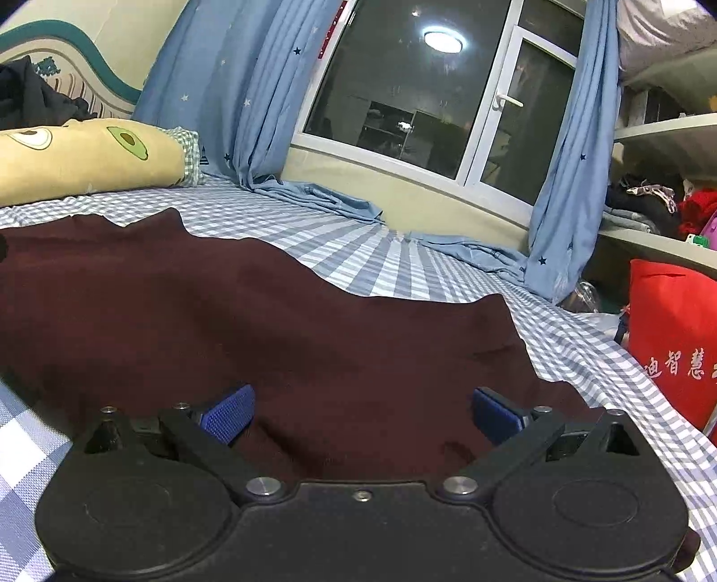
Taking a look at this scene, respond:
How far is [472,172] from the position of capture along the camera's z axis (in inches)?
55.01

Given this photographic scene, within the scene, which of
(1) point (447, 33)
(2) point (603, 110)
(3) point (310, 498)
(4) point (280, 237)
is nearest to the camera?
(3) point (310, 498)

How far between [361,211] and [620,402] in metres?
1.170

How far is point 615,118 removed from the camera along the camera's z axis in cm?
95.7

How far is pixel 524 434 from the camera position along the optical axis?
0.243ft

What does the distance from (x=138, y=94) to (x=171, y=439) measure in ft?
6.300

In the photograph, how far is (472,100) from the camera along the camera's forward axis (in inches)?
52.37

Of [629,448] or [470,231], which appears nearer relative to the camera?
[629,448]

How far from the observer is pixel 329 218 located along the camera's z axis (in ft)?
3.641

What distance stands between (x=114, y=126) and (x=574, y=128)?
1.584 m

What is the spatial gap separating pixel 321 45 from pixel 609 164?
1.313 meters

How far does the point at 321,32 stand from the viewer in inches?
42.13

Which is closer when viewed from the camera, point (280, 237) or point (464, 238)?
point (280, 237)

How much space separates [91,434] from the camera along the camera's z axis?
0.063m

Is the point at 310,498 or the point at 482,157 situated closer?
the point at 310,498

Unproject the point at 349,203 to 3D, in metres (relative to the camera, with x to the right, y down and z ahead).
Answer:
(-0.060, -0.437, 1.349)

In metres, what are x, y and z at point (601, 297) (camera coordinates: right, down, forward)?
(0.944, -0.044, 1.093)

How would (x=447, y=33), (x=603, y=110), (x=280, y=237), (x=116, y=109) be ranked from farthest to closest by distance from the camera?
(x=447, y=33) > (x=116, y=109) > (x=603, y=110) > (x=280, y=237)

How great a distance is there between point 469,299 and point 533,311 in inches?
9.41

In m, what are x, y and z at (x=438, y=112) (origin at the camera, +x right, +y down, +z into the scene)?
(0.353, -0.937, 1.371)

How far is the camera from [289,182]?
1.321 m

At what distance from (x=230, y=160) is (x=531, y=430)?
5.014ft

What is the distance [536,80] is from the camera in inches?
48.22
